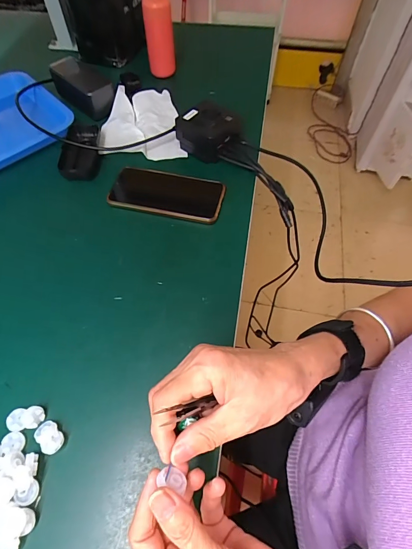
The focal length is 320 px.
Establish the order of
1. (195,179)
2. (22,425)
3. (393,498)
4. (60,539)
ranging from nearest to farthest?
(393,498) → (60,539) → (22,425) → (195,179)

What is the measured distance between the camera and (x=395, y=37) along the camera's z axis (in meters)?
1.54

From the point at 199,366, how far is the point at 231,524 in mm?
132

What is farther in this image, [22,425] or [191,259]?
[191,259]

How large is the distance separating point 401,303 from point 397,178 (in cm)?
141.1

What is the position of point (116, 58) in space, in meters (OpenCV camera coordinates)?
(-0.184, -0.439, 0.663)

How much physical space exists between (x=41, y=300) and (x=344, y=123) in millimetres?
2280

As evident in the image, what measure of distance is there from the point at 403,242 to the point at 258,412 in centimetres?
154.4

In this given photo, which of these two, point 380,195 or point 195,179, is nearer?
point 195,179

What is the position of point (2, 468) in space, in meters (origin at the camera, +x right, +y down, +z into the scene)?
(-0.189, 0.180, 0.289)

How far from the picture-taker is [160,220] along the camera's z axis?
47.0 cm

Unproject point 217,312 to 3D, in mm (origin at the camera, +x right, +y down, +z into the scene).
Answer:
(13, 45, 384)

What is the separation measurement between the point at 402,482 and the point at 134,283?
0.32 m

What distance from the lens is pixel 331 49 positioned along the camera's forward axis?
2.25 meters

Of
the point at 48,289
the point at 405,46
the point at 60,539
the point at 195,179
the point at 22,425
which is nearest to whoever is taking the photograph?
the point at 60,539

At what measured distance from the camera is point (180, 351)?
36.5cm

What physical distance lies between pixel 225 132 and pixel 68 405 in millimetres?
443

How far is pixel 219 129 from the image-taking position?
1.676ft

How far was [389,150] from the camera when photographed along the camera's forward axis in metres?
1.49

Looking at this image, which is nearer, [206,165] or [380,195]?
[206,165]

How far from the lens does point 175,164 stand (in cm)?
53.6

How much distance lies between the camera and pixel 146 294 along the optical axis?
1.329 feet

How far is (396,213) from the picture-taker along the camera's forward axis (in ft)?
5.28
